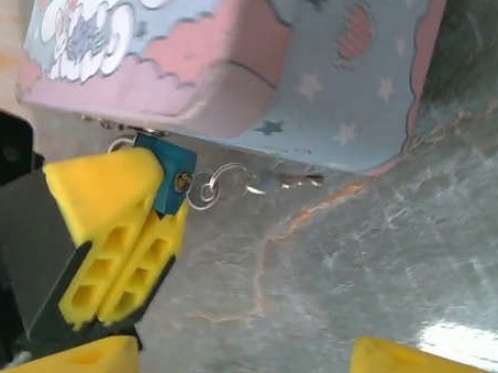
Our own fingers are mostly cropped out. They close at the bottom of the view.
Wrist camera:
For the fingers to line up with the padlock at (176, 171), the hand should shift 25 millimetres left.
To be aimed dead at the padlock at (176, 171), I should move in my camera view up.
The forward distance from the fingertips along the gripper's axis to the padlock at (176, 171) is 73 millimetres.
